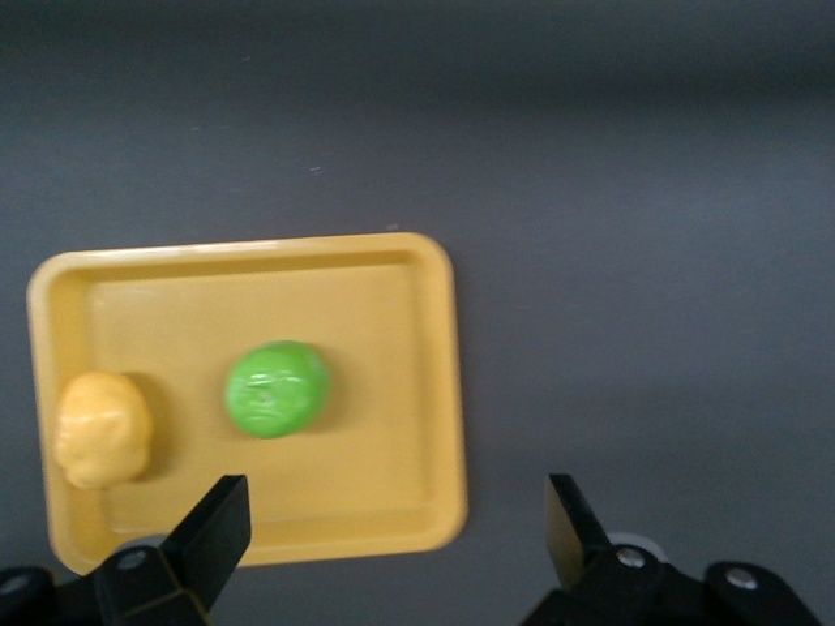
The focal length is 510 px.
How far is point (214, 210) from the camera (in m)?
0.423
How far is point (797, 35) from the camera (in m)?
0.445
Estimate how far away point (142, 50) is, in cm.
41.4
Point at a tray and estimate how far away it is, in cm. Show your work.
Location: (363, 483)
Edges: (39, 416), (459, 390)
Apparent size = √((459 − 39)² + (416 − 390)²) = 421 px
Actual size ≈ 33.6 cm
Distance = focal length × actual size / apparent size = 510 × 33.6 / 421 = 40.7 cm
